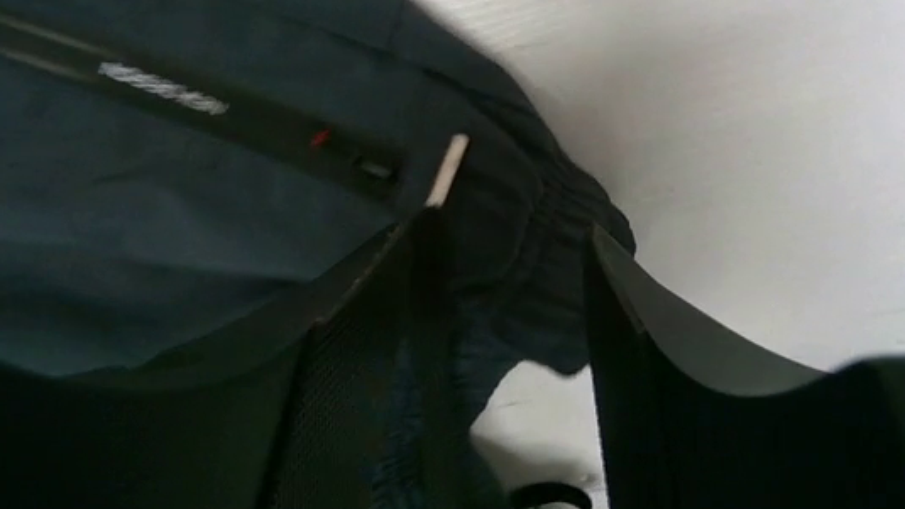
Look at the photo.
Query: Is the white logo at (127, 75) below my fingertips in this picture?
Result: no
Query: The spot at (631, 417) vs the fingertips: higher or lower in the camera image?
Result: lower
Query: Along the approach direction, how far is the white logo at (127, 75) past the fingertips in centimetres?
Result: 5.1cm
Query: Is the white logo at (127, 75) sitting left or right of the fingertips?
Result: left
